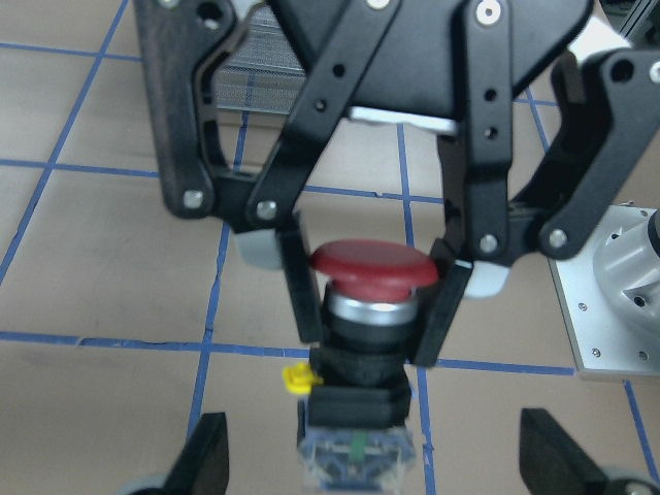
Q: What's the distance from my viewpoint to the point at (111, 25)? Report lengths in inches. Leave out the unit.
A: 31.4
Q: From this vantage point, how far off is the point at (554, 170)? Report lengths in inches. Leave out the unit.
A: 6.2
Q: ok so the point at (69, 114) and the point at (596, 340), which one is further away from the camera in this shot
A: point at (69, 114)
